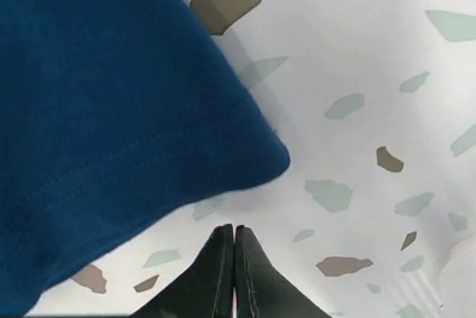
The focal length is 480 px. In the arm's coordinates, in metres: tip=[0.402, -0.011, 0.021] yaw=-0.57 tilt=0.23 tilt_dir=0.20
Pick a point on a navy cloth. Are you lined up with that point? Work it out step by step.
Navy cloth: at (41, 103)
Where the gripper would land: (228, 209)
Gap right in the picture ≈ -0.047 m
Gap up in the picture ≈ 0.049 m
Picture right, in the arm's axes = (cos(yaw), sin(yaw)) = (cos(-0.57), sin(-0.57)) = (0.842, -0.540)
Picture up, in the arm's axes = (-sin(yaw), cos(yaw)) = (0.540, 0.842)
Move = gap right × picture right + gap up × picture up = -0.047 × (0.842, -0.540) + 0.049 × (0.540, 0.842) = (-0.013, 0.067) m
Goal = tip + move = (0.402, -0.011) + (-0.013, 0.067) = (0.389, 0.056) m
Length of the move = √((-0.013)² + 0.067²) = 0.068 m
Lined up (within 0.02 m)? 0.068 ≥ 0.02, so no
